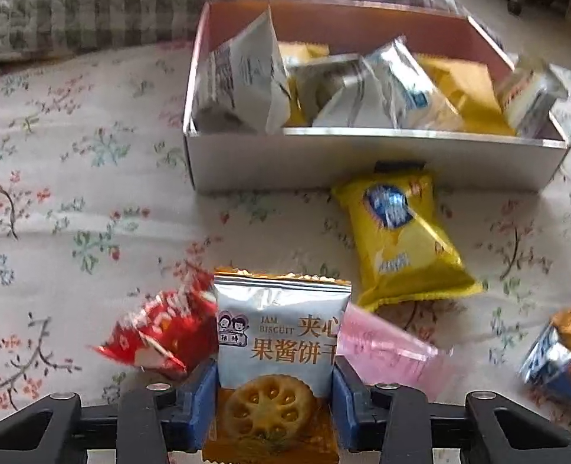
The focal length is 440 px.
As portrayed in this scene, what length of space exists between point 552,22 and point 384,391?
1.998 meters

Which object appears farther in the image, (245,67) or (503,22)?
(503,22)

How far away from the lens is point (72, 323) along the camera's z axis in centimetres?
20.5

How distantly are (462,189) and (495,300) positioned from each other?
0.084 metres

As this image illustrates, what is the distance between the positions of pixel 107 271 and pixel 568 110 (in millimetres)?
443

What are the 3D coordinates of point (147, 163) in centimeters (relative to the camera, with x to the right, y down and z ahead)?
(-9.1, -4.6, 27.9)

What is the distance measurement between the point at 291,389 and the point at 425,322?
4.51 inches

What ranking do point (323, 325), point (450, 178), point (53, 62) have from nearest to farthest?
point (323, 325) → point (450, 178) → point (53, 62)

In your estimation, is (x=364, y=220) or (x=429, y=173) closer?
(x=364, y=220)

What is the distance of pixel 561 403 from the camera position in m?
0.187

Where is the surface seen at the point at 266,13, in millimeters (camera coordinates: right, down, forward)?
(-10, -123, 226)

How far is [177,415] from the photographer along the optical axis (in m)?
0.092

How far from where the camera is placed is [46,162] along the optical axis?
0.274 m

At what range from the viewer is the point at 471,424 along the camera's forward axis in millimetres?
82

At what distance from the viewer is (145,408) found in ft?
0.279

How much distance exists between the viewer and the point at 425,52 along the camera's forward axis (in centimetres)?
38.5

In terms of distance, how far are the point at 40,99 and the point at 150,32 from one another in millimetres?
123

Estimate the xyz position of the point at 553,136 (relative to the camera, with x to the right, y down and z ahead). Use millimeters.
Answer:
(188, -70, 264)

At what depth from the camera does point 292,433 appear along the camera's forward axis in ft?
0.401

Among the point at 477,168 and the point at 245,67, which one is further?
the point at 477,168

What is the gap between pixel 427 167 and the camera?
0.850 ft

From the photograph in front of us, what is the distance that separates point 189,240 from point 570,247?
0.250 meters

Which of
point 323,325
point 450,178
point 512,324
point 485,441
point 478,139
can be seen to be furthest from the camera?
point 450,178
